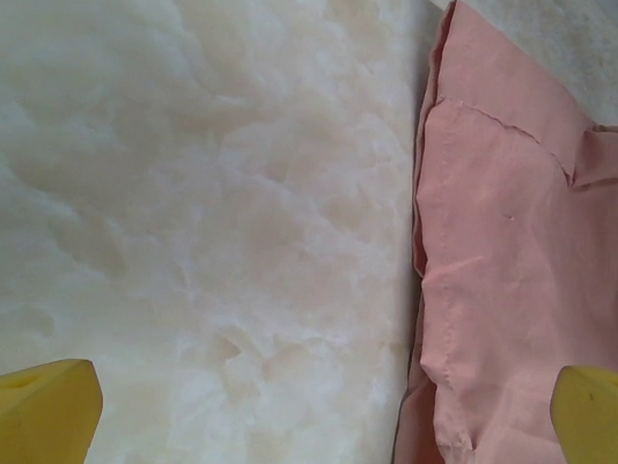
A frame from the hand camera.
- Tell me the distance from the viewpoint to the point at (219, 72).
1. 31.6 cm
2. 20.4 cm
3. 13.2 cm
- 2
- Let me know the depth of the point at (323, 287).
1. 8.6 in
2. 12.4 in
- 1
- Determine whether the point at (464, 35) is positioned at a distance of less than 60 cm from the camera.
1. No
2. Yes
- 2
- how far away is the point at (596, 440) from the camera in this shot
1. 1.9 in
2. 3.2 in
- 2
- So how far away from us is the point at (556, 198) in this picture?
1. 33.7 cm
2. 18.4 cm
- 1
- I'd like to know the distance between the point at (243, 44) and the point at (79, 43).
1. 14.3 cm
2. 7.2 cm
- 2
